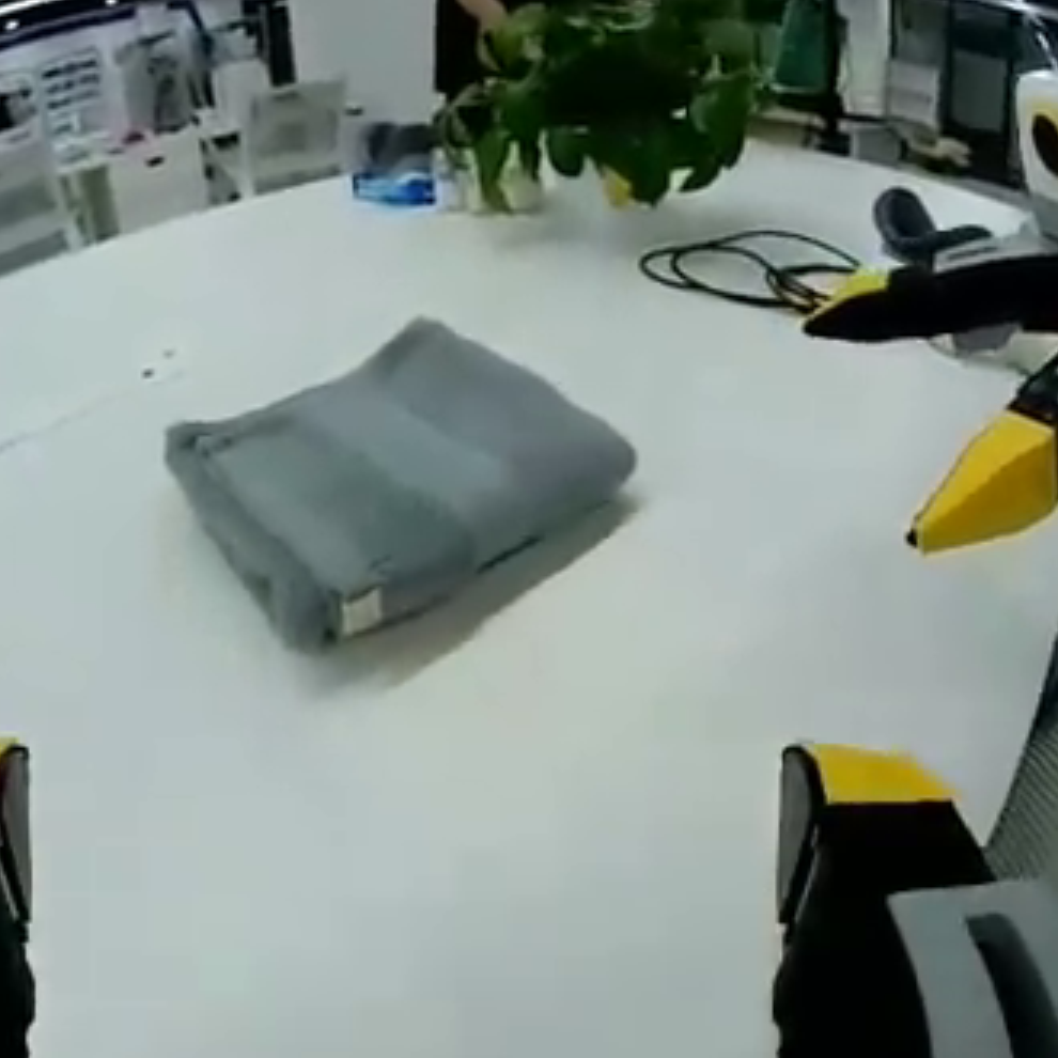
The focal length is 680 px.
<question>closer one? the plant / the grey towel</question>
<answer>the grey towel</answer>
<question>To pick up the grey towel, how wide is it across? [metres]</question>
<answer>about 0.186 m</answer>
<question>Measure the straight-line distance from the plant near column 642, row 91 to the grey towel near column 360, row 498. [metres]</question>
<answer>about 0.563 m</answer>
